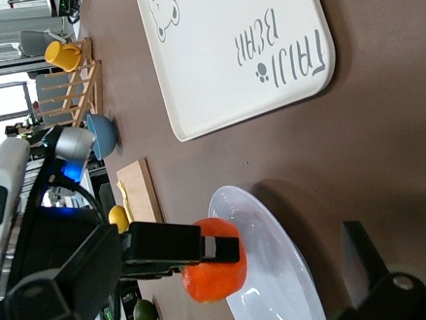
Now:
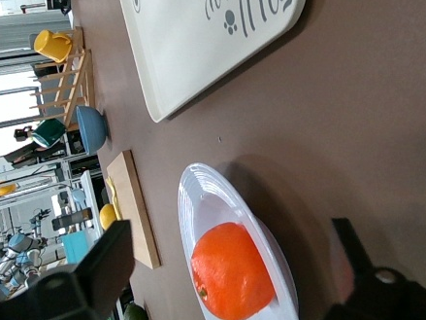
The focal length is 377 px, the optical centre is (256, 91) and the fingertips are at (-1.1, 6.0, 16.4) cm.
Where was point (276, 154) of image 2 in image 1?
[301, 181]
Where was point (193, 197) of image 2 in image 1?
[222, 215]
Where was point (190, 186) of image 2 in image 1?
[220, 206]
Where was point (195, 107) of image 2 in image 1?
[222, 132]
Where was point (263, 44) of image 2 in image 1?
[293, 97]
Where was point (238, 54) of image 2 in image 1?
[268, 99]
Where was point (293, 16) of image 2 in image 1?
[322, 83]
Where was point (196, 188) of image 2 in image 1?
[226, 207]
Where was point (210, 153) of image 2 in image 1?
[235, 173]
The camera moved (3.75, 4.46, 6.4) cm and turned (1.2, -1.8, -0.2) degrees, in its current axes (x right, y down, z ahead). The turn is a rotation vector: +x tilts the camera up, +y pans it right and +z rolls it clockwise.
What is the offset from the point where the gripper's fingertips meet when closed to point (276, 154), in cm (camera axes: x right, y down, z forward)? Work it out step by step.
Match in image 1: (301, 181)
Lens distortion: small
With the camera's turn undone = (301, 181) rotated by (-1.2, 1.8, 0.2) degrees = (313, 190)
Disparity in x = 313 - 276 = 37 px
Pixels from centre = 313 - 256 = 57 px
Depth = (focal length * move right - pixels from centre * move ahead) / disparity = (377 * 3.75 - 57 * 6.4) / 37 = (1413.75 - 364.8) / 37 = 1048.95 / 37 = 28.4 cm
Right of the camera = (x - centre x) * depth / focal length = (276 - 256) * 28.4 / 377 = 1.5 cm
Down from the camera = (y - centre y) * depth / focal length = (154 - 91) * 28.4 / 377 = 4.7 cm
Offset = (right, down, depth) - fingertips = (1.5, 4.7, 28.4) - (-1.1, 6.0, 16.4) = (2.6, -1.3, 12.0) cm
Would the fingertips close on that exact spot? no
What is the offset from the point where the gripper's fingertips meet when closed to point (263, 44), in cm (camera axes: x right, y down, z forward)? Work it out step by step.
Match in image 1: (293, 97)
Lens distortion: small
With the camera's turn undone = (293, 97) rotated by (-1.2, 1.8, 0.2) degrees = (305, 105)
Disparity in y = 105 - 44 = 61 px
Pixels from centre = 105 - 91 = 14 px
Depth = (focal length * move down - pixels from centre * move ahead) / disparity = (377 * 4.46 - 14 * 6.4) / 61 = (1681.42 - 89.6) / 61 = 1591.82 / 61 = 26.1 cm
Right of the camera = (x - centre x) * depth / focal length = (263 - 256) * 26.1 / 377 = 0.5 cm
Down from the camera = (y - centre y) * depth / focal length = (44 - 91) * 26.1 / 377 = -3.3 cm
Offset = (right, down, depth) - fingertips = (0.5, -3.3, 26.1) - (-1.1, 6.0, 16.4) = (1.6, -9.3, 9.7) cm
Would the fingertips close on that exact spot? no
